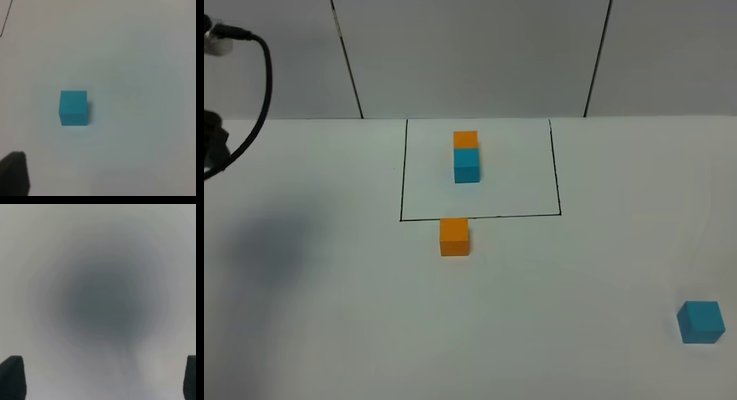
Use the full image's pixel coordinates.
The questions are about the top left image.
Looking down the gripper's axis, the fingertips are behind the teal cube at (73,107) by 8.0 inches.
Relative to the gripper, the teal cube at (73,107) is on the left.
